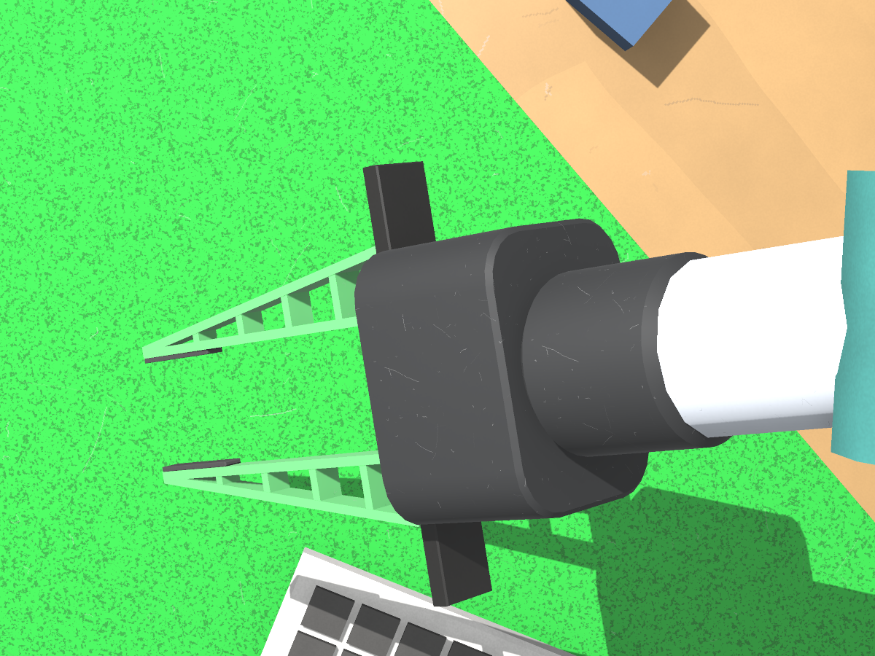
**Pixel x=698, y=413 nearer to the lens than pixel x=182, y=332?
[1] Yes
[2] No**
1

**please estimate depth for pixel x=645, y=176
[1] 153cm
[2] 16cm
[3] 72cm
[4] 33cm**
3

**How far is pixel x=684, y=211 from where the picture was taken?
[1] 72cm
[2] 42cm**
1

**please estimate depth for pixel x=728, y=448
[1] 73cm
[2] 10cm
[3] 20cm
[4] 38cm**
1

